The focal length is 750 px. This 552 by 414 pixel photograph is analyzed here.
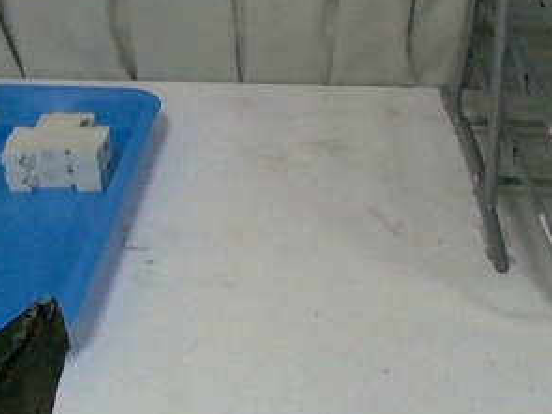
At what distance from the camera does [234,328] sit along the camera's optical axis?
0.475m

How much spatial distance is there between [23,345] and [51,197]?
1.717ft

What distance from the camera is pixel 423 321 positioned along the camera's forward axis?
1.577 feet

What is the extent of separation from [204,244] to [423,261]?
0.157m

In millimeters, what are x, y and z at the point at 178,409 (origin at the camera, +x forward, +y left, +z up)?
(422, 53, -111)

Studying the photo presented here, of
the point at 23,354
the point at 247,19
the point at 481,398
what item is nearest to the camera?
the point at 23,354

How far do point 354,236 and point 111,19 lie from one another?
34.4 centimetres

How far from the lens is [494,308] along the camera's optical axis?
49.0 cm

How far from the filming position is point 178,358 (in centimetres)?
45.5

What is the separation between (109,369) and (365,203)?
0.796ft

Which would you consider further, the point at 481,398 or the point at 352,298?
the point at 352,298

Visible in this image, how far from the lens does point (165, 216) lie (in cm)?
57.2

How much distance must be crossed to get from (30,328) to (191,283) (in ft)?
1.379

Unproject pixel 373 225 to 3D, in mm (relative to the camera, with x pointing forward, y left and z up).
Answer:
(564, -73, -14)

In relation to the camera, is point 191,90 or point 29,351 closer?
point 29,351

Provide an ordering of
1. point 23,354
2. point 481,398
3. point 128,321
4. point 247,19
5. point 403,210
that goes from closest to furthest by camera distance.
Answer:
1. point 23,354
2. point 481,398
3. point 128,321
4. point 403,210
5. point 247,19

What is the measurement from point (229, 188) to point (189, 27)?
19.8cm

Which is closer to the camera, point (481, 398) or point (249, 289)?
point (481, 398)

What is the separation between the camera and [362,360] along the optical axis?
1.489 feet

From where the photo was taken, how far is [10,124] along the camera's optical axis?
2.249 feet

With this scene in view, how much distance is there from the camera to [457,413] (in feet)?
1.376

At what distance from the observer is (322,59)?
73.9cm

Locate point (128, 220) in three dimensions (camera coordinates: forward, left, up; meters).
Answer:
(0.569, 0.111, -0.009)
